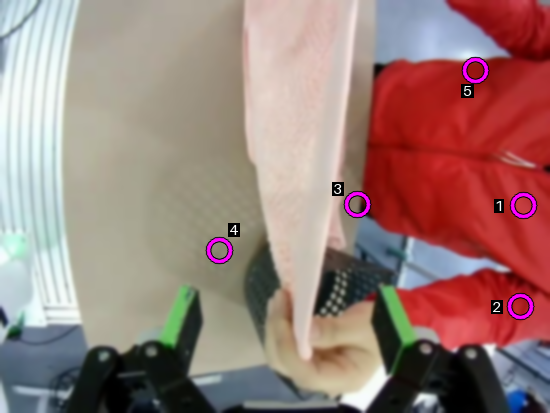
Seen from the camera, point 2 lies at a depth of 14.5in.
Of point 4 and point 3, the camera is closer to point 4.
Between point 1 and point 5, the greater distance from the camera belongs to point 5.
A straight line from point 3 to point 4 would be 12.6in long.
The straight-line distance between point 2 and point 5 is 16.3in.
